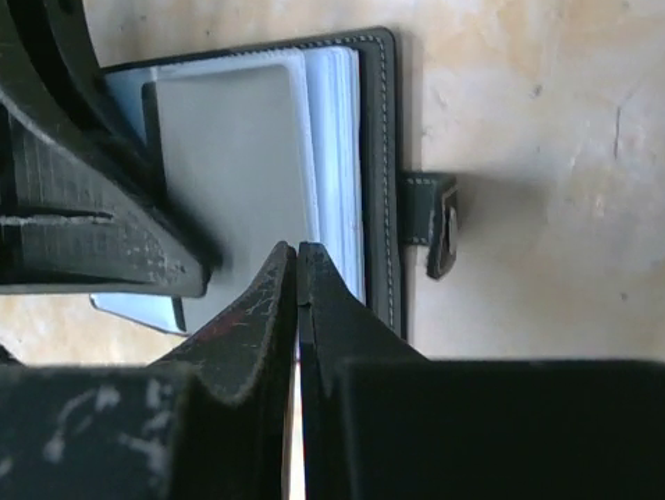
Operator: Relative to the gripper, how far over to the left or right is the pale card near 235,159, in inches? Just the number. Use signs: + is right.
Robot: -0.9
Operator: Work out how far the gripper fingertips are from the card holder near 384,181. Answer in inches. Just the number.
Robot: 1.3
